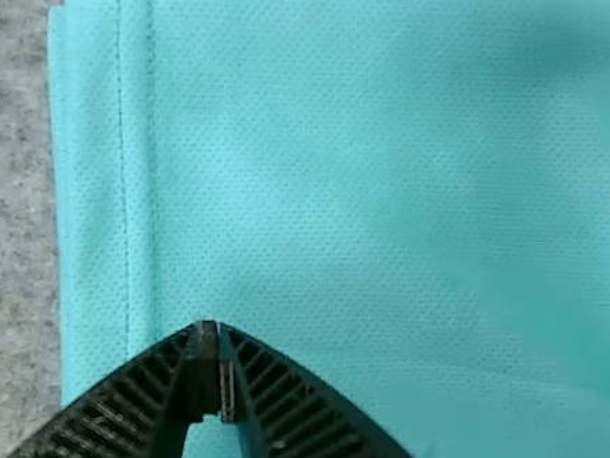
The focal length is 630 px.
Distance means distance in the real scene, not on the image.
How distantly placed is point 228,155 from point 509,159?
0.217 ft

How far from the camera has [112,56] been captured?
5.73 inches

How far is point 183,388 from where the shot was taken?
11.1 cm

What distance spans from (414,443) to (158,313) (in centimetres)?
6.5

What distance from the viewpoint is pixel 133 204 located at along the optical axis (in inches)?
5.66

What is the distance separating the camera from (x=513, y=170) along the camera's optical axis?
0.507 ft

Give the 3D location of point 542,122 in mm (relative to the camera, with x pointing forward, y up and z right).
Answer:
(156, 25, 56)

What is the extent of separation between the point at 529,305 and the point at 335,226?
48mm

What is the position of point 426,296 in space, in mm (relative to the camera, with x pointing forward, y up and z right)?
(149, -16, 28)

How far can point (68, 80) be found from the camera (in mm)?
145

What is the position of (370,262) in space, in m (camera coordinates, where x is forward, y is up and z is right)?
(0.147, -0.008, 0.015)

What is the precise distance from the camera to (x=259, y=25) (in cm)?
15.1

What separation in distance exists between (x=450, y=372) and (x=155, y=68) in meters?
0.099

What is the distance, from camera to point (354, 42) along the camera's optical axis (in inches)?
6.00

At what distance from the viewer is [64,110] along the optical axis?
0.145m

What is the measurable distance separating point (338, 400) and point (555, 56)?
0.102 m

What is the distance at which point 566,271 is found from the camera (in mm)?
154

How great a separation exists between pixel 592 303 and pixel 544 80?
53 millimetres
